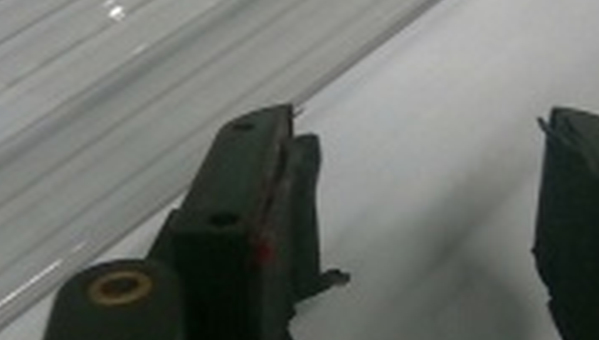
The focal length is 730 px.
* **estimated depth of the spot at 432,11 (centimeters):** 14
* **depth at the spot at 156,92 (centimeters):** 14
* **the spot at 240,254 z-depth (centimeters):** 7
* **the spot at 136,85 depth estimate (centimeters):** 14
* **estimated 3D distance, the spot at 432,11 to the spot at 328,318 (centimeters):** 7
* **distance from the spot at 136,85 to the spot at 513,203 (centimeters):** 7
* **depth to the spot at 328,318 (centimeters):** 11
